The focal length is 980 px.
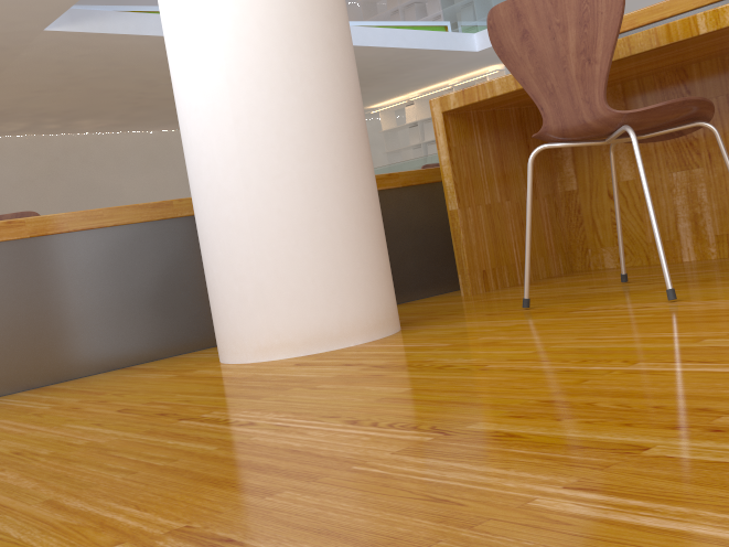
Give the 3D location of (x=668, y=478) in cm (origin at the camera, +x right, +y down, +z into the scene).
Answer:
(25, 17, 79)

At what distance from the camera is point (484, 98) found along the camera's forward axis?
2734 mm

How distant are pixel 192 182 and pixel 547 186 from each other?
4.40ft

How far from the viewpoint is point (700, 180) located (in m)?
2.73

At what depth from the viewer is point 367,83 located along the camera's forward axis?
12.8m

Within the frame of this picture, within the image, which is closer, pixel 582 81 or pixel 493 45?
pixel 582 81

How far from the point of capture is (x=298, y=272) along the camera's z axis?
2099 millimetres

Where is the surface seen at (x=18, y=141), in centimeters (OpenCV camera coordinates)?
(-462, -177, 1326)

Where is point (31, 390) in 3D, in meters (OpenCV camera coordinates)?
(-0.78, 0.28, 2.36)

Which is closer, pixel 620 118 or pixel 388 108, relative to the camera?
pixel 620 118

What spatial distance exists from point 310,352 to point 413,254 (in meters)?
1.06

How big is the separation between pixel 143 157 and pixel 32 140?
158 centimetres

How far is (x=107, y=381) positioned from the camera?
7.51ft

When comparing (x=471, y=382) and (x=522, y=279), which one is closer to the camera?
(x=471, y=382)

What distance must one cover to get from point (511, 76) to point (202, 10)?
0.92m

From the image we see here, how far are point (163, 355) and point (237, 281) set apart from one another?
1.84 ft

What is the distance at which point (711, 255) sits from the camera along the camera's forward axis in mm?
2741

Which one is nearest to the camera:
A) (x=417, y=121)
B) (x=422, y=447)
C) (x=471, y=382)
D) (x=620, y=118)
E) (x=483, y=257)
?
(x=422, y=447)

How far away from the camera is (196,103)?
2.14m

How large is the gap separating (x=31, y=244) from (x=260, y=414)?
1198 millimetres

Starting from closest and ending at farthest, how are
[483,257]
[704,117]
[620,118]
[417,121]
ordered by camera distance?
[620,118] < [704,117] < [483,257] < [417,121]

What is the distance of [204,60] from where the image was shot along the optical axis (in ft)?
6.93

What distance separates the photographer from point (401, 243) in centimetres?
309
